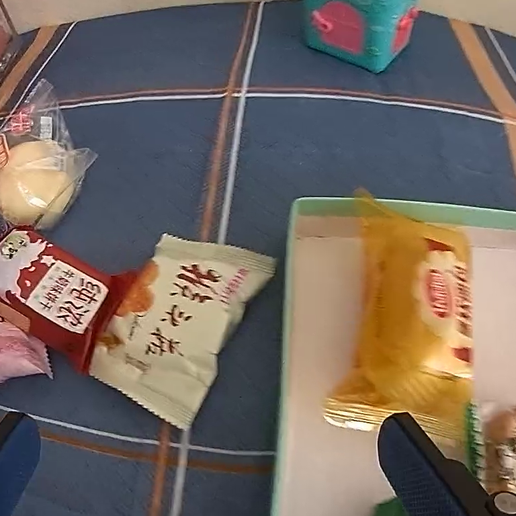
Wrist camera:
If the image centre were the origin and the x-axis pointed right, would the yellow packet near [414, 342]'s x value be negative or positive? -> Positive
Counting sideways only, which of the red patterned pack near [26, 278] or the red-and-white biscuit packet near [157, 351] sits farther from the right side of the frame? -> The red patterned pack
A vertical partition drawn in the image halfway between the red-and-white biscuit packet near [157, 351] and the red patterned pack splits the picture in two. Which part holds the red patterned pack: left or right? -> Left
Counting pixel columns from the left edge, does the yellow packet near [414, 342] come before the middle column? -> No
